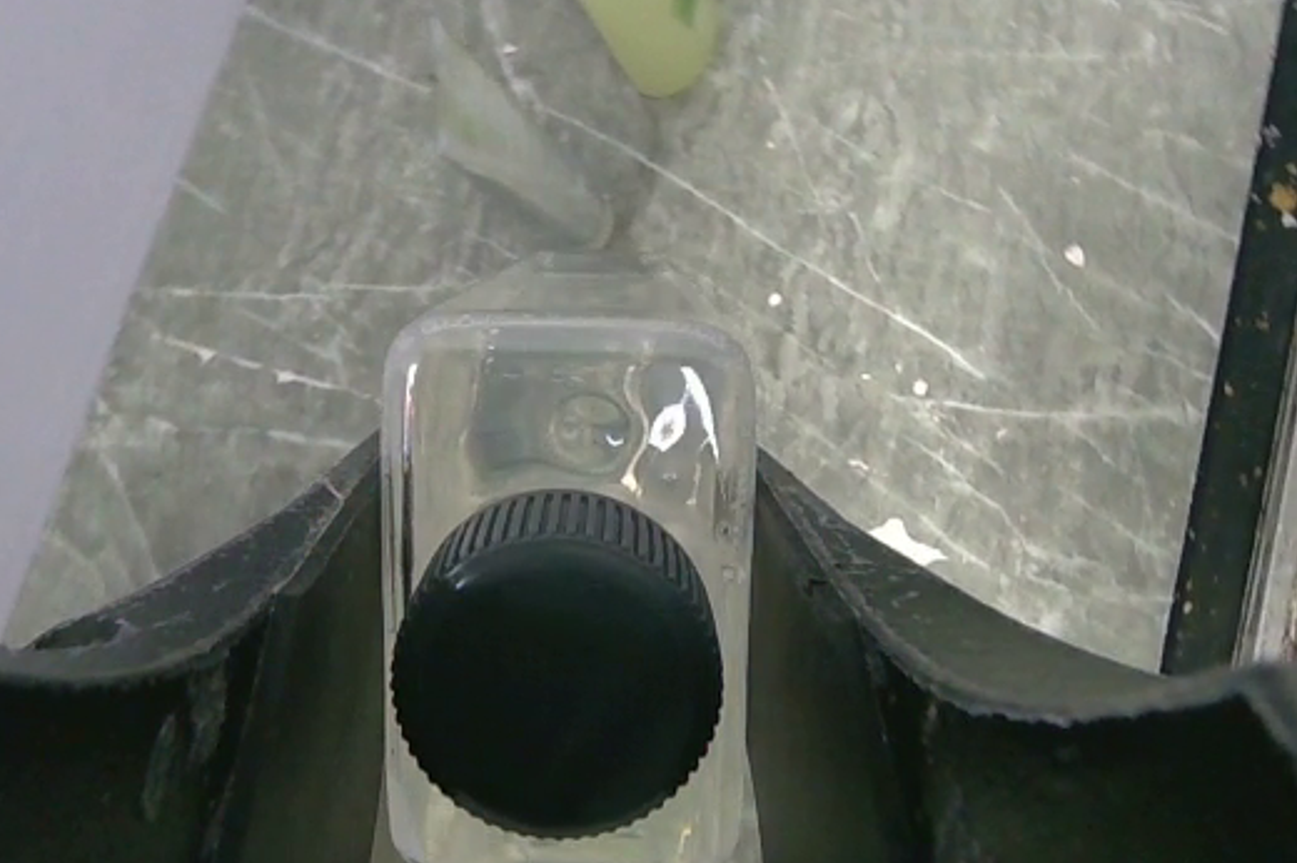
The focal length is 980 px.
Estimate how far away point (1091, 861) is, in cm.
4.3
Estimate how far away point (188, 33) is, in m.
0.74
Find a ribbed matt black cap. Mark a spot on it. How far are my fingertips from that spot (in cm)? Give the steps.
Where the fingertips would meet: pixel (589, 454), depth ≈ 14.9 cm
Ribbed matt black cap: pixel (559, 654), depth ≈ 10.3 cm
Forward = object depth - fingertip depth = 10.3 - 14.9 = -4.6 cm
Right of the fingertips ≈ -0.4 cm
Down from the fingertips ≈ 1.5 cm
Distance = √(forward² + right² + down²) = √((-4.6)² + (-0.4)² + 1.5²) = 4.9 cm
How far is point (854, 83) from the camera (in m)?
0.58
